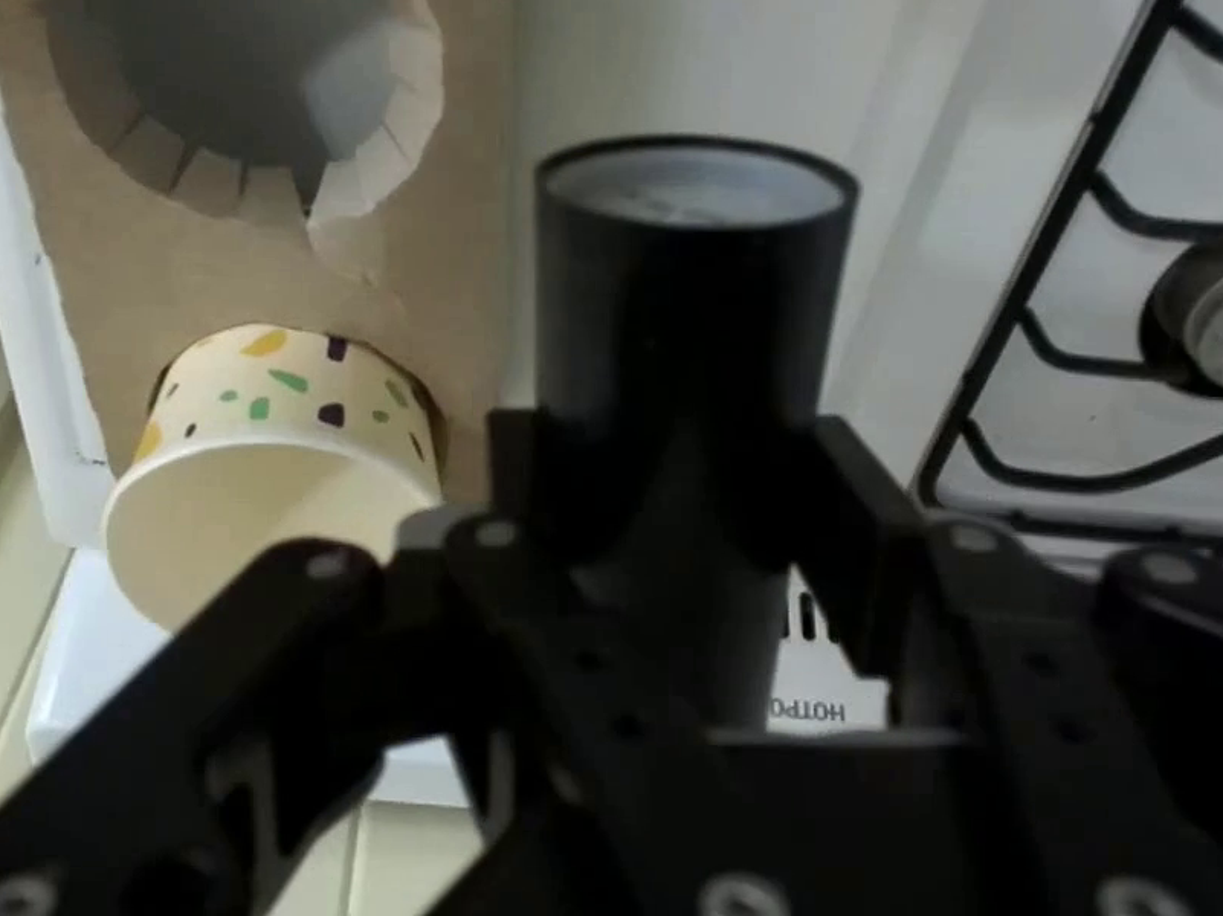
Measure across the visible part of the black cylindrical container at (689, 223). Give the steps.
Real size ~ 3.4 cm
Edges: (539, 406), (797, 443)
Size in the image = sqrt((797 - 539)**2 + (443 - 406)**2) = 261 px
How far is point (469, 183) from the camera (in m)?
0.247
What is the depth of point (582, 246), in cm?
13.6
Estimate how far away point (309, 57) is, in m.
0.296
